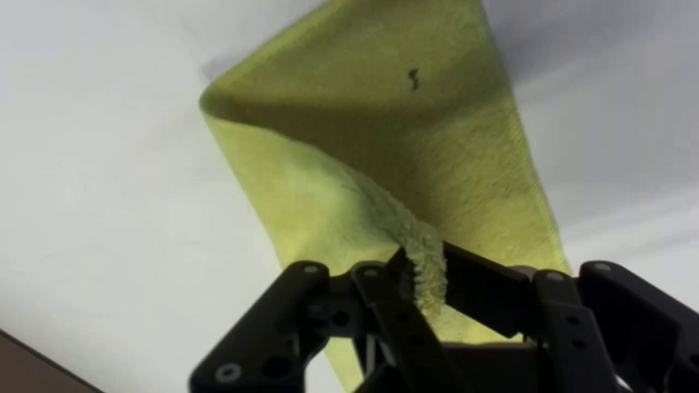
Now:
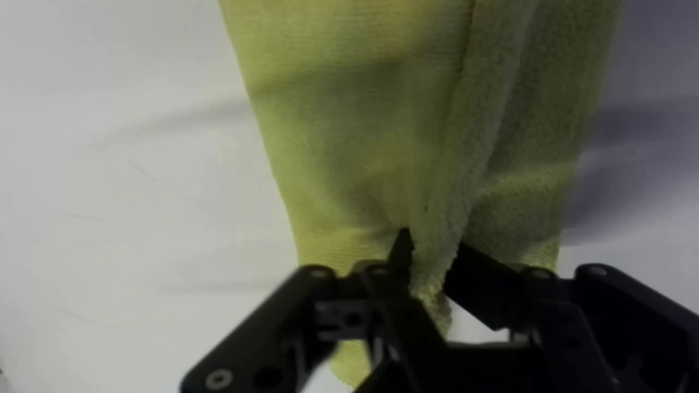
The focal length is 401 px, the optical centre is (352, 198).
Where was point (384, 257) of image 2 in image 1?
on the gripper
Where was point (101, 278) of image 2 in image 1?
out of view
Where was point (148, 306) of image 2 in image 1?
out of view
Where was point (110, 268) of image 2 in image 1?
out of view
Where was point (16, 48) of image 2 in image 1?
hidden
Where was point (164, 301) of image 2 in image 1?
out of view
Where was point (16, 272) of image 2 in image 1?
out of view
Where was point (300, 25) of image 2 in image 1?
hidden
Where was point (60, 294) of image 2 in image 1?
out of view
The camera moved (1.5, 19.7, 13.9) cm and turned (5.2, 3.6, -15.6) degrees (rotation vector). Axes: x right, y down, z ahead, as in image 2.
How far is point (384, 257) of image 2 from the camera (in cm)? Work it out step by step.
Match in image 1: it moves with the camera, so can't triangulate
Depth by eye: about 14.6 cm
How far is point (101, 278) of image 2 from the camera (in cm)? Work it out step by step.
Match in image 1: out of view, so can't triangulate
Depth by eye: about 23.1 cm
